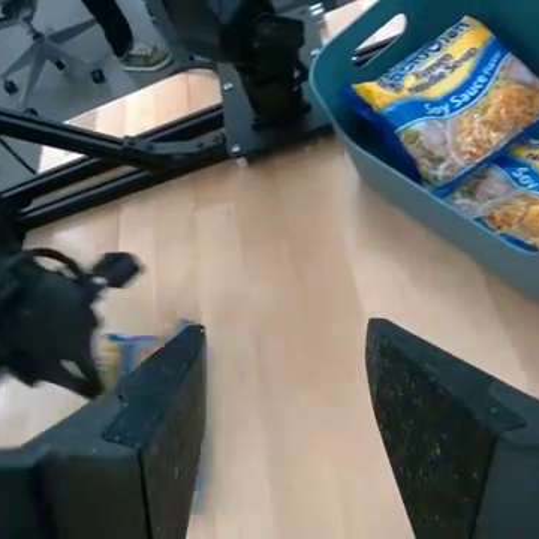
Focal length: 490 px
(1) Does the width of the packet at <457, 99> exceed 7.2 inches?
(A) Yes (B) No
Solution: (B) No
